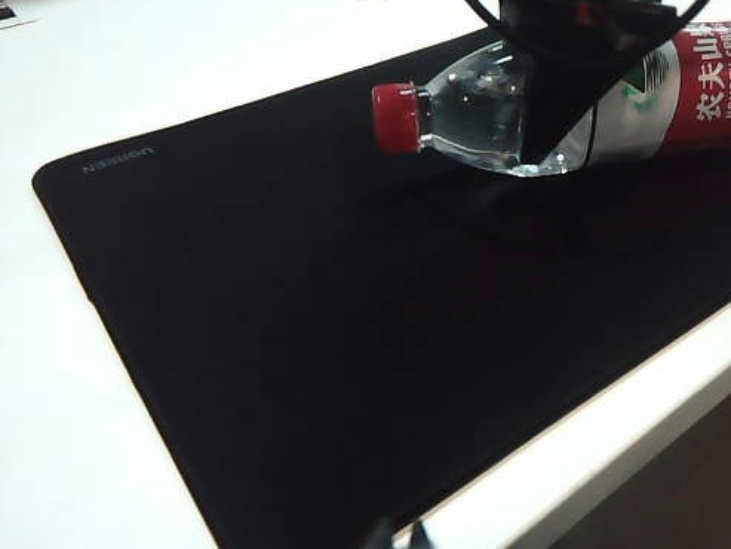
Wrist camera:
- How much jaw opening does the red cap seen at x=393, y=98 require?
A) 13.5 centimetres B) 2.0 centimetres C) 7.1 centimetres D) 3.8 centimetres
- B
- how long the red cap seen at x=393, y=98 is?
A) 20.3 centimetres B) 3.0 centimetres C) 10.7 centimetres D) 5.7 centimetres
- B
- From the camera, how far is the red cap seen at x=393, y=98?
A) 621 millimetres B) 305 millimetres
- B
